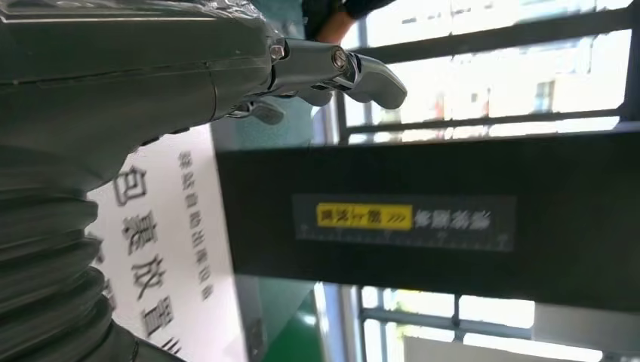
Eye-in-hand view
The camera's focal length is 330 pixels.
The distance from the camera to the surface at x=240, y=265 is 36 centimetres.
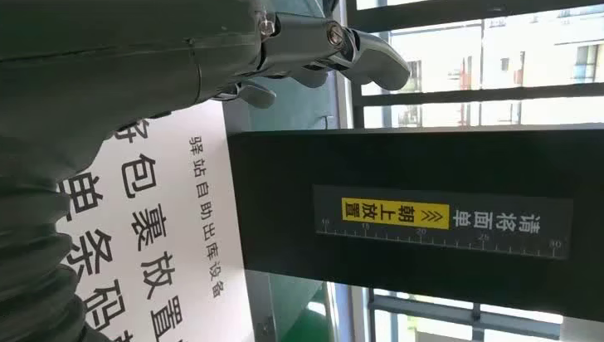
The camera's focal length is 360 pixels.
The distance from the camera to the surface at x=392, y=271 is 30 centimetres.
